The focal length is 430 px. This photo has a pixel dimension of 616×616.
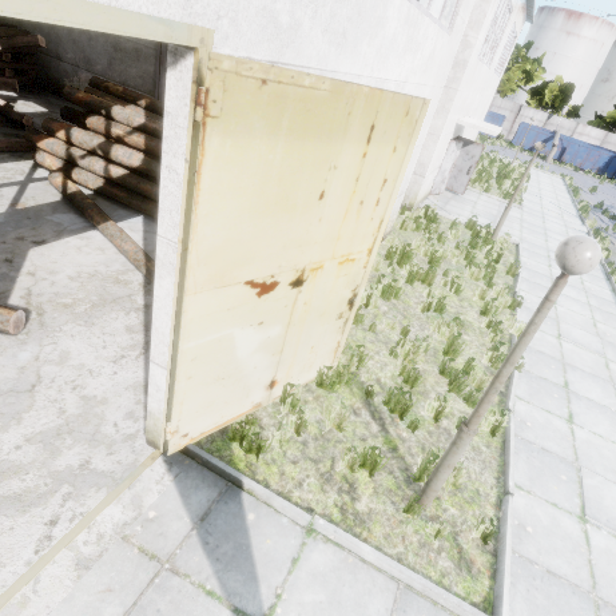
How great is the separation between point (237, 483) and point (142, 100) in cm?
854

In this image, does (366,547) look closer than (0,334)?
Yes

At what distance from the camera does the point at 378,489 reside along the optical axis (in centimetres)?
503

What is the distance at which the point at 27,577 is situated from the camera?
3.52m

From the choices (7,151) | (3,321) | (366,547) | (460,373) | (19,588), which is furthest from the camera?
(7,151)

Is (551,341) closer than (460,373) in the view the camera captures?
No

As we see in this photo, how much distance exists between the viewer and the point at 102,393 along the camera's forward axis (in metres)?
5.19

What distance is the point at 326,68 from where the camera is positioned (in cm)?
434

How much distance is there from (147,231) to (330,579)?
7.08 m

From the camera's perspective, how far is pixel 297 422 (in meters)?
5.38

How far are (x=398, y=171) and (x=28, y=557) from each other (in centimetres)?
501

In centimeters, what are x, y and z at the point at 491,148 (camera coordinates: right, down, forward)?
(1584, -1371, 3580)

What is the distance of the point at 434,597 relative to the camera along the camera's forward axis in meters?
4.09

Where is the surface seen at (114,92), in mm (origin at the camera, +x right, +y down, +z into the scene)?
(-4285, -4803, 9739)

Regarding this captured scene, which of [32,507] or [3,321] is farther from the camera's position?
[3,321]

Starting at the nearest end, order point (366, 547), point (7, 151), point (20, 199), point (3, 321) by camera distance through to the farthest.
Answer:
point (366, 547)
point (3, 321)
point (20, 199)
point (7, 151)

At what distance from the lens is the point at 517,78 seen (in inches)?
1847

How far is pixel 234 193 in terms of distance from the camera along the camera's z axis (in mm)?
3356

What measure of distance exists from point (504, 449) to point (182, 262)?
520 cm

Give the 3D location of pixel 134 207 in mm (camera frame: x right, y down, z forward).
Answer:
(-3637, -2124, 9232)

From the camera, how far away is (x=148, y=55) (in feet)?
43.3

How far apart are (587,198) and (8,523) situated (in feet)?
106

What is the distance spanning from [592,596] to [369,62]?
667 centimetres
